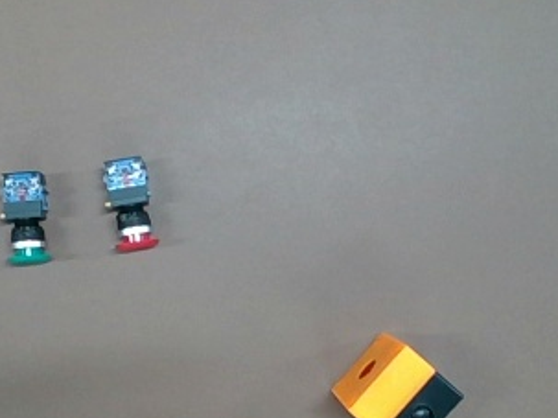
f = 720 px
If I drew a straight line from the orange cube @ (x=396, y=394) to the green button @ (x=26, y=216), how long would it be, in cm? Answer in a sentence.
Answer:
The actual distance between the orange cube @ (x=396, y=394) and the green button @ (x=26, y=216) is close to 34.3 cm.
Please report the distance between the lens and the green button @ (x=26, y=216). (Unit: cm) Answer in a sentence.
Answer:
The range from the camera to the green button @ (x=26, y=216) is 59.5 cm.
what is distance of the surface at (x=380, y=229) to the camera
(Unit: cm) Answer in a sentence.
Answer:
From the viewpoint of this photo, the surface at (x=380, y=229) is 65.8 cm away.
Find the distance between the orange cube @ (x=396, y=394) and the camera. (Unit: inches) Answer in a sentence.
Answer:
In this image, the depth of the orange cube @ (x=396, y=394) is roughly 22.8 in.
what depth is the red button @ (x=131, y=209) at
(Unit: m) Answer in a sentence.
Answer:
Seen from the camera, the red button @ (x=131, y=209) lies at a depth of 0.610 m.
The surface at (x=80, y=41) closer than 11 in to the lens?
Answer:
no
